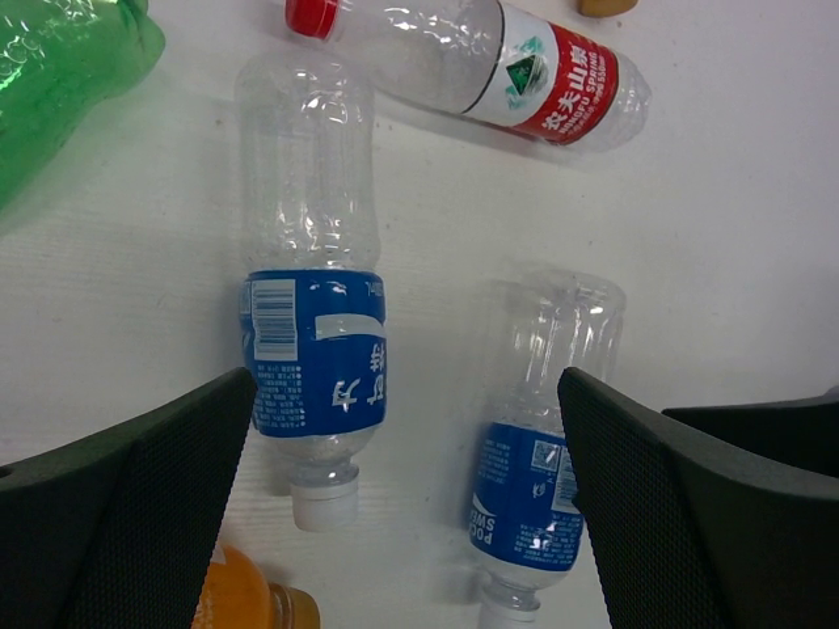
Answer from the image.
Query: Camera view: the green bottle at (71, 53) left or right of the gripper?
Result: Left.
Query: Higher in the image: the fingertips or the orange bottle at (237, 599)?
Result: The fingertips.
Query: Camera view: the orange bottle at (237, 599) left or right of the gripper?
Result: Left.
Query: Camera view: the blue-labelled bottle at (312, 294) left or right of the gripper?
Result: Left.
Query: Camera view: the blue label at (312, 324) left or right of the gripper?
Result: Left.
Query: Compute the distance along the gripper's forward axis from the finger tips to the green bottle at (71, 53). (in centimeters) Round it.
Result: 11 centimeters.
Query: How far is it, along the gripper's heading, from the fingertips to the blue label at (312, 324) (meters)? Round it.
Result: 0.06 meters.
